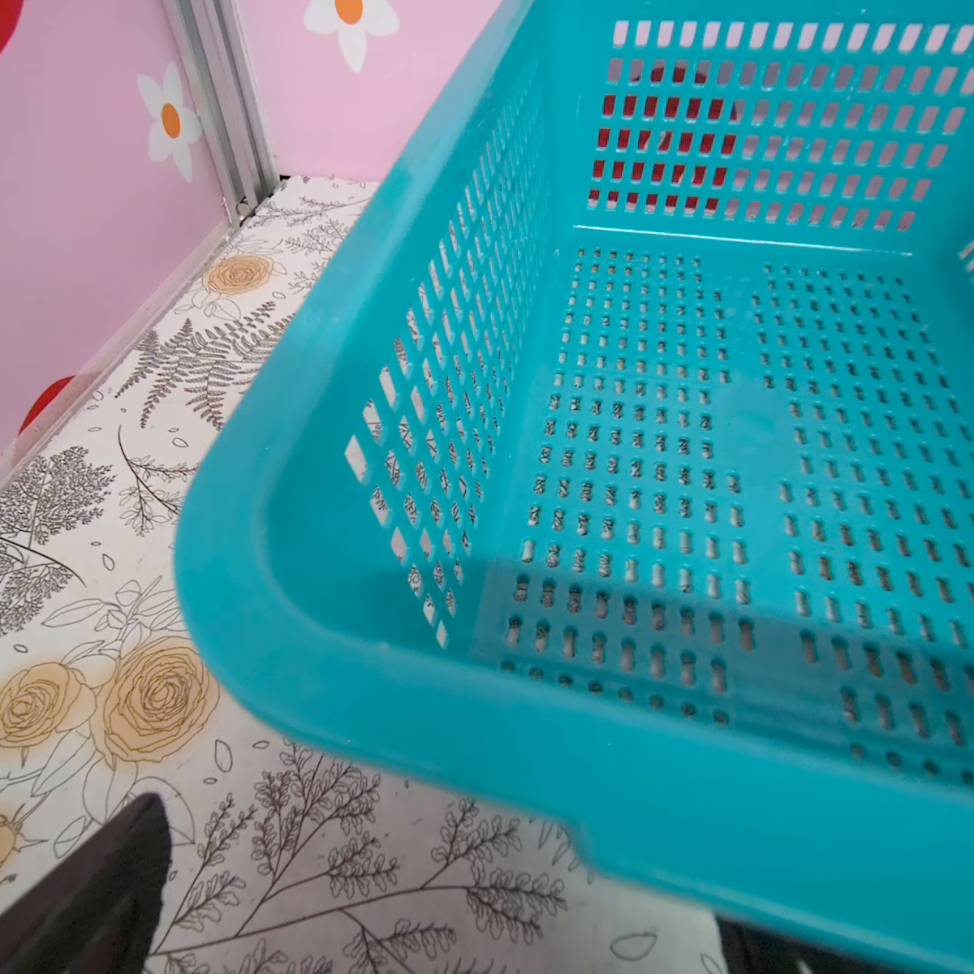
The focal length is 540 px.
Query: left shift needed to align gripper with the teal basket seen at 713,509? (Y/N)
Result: N.
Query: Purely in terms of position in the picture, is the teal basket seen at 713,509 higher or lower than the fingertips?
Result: Higher.
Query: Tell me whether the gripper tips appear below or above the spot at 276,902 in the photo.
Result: Above.
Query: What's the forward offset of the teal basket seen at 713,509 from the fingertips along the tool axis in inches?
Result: 5 inches.
